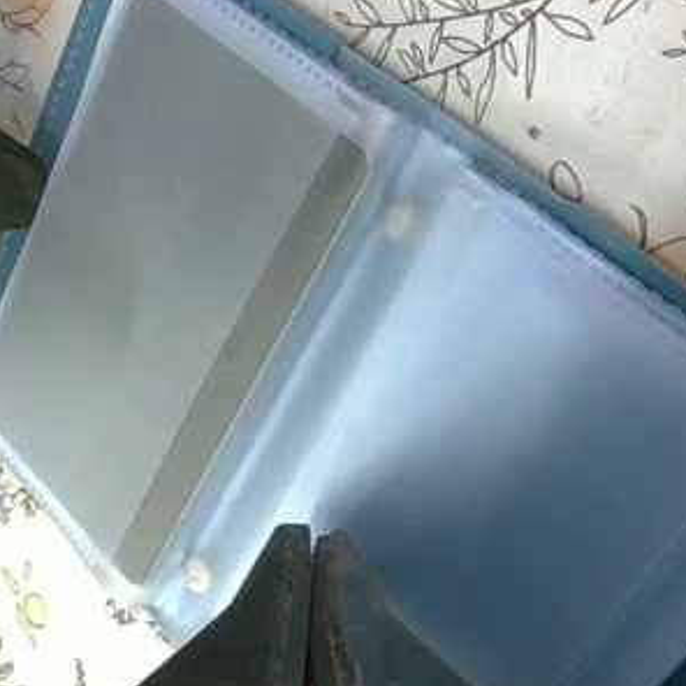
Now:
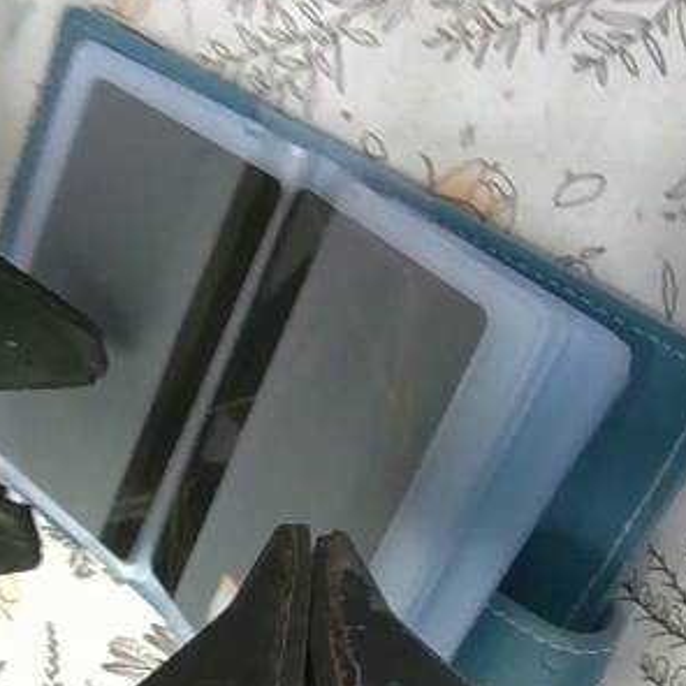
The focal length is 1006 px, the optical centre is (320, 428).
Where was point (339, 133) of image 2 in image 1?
[517, 150]
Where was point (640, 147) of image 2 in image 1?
out of view
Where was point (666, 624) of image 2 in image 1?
out of view
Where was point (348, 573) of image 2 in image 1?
on the gripper
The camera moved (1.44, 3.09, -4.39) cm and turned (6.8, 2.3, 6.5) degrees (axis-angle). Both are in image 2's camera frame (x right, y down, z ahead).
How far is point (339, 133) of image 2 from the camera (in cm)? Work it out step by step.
Match in image 1: (517, 150)
Lens distortion: small
Without the rotation = (517, 150) rotated by (-6.8, -2.3, -6.5) degrees = (446, 259)
Disparity in y = 259 − 133 = 126 px
Pixels from centre = 259 − 428 = -169 px
Depth = (focal length × move down − pixels from centre × move ahead) ÷ disparity = (1006 × 3.09 − (-169) × (-4.39)) ÷ 126 = (3108.54 − 741.91) ÷ 126 = 2366.63 ÷ 126 = 18.8 cm
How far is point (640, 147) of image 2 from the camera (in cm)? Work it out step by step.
Match in image 1: out of view, so can't triangulate
Depth ≈ 15.5 cm
